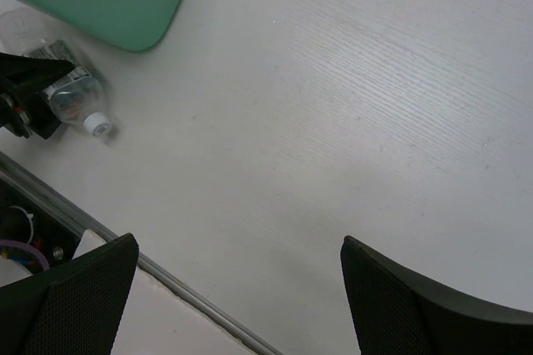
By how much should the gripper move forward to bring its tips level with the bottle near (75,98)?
299 millimeters
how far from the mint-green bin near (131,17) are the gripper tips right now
348 millimeters
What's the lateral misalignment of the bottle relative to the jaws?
left 225 millimeters
